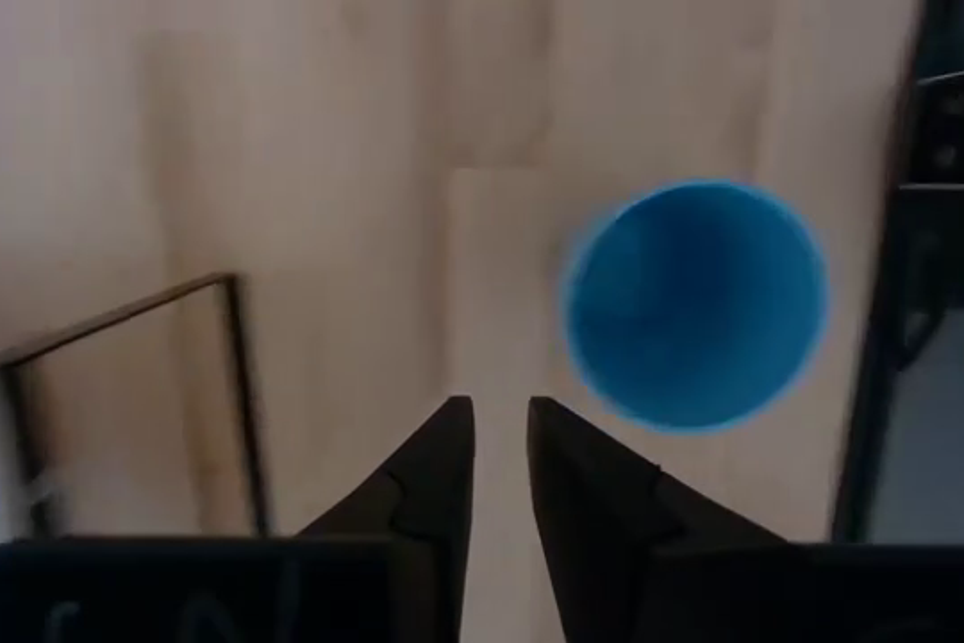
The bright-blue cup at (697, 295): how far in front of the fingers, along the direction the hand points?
About 14.7 centimetres
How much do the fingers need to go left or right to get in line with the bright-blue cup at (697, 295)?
9.9 centimetres to the right
